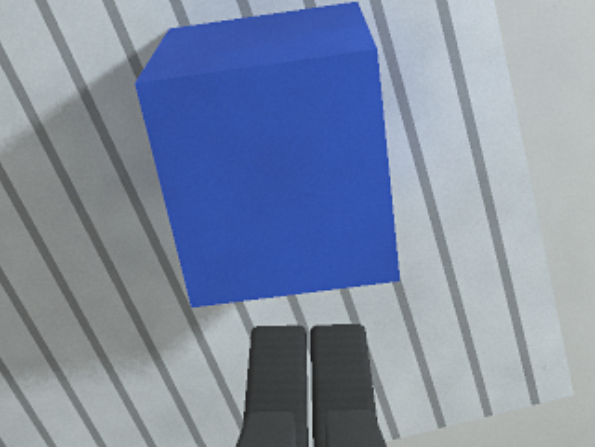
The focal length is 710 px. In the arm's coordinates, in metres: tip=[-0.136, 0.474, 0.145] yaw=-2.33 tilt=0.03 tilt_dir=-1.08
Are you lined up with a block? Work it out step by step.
Block: pixel (272, 153)
Where the gripper would land: (302, 189)
Error right in the picture ≈ -0.008 m
Error up in the picture ≈ 0.009 m
Picture right, in the arm's axes = (cos(yaw), sin(yaw)) = (cos(-2.33), sin(-2.33)) = (-0.688, -0.725)
Picture up, in the arm's axes = (-sin(yaw), cos(yaw)) = (0.725, -0.688)
Move = error right × picture right + error up × picture up = -0.008 × (-0.688, -0.725) + 0.009 × (0.725, -0.688) = (0.012, 0.000) m
Target = tip + move = (-0.136, 0.474) + (0.012, 0.000) = (-0.124, 0.474) m
Length of the move = √(0.012² + 0.000²) = 0.012 m
Lined up (within 0.02 m)? 0.012 < 0.02, so yes
